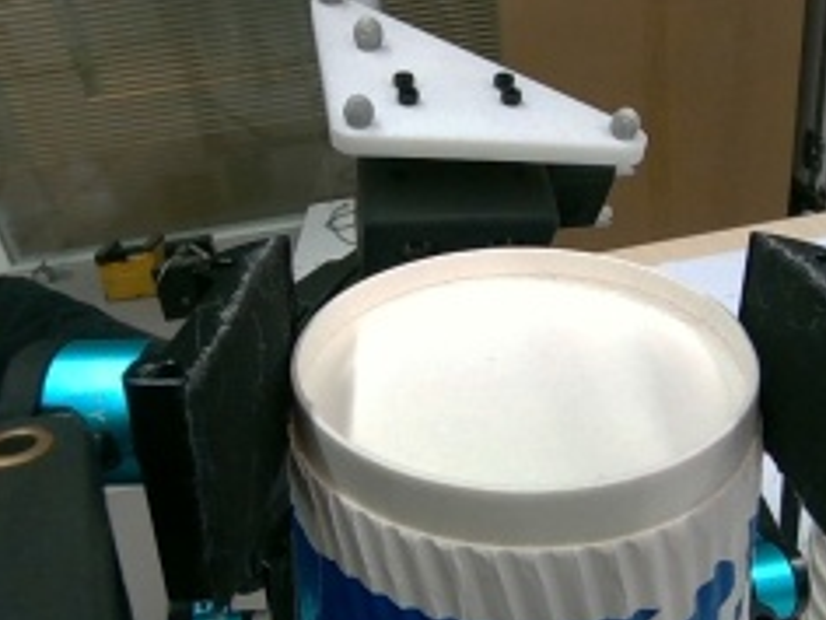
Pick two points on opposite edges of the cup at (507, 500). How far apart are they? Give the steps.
Physical span ~ 5.4 cm
Edges: (292, 500), (757, 500)
Span in pixels = 757 - 292 = 465 px
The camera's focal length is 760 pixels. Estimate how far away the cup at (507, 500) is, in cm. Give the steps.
Distance from the camera = focal length * physical span / span in pixels = 760 * 5.4 / 465 = 8.8 cm
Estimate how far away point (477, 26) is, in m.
2.319
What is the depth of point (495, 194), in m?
0.156
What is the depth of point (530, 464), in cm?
7.8
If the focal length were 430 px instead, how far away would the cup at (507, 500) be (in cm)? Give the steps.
Distance from the camera = focal length * physical span / span in pixels = 430 * 5.4 / 465 = 5.0 cm
